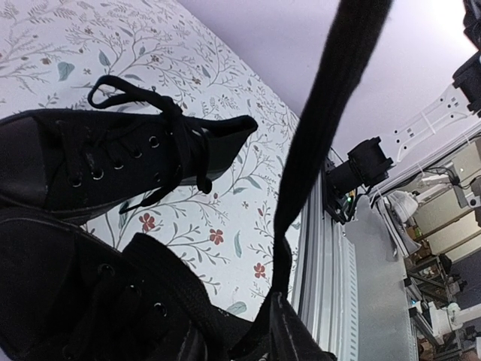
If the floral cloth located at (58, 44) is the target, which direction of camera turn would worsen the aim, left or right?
Right.

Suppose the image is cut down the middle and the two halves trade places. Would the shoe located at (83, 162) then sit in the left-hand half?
No.

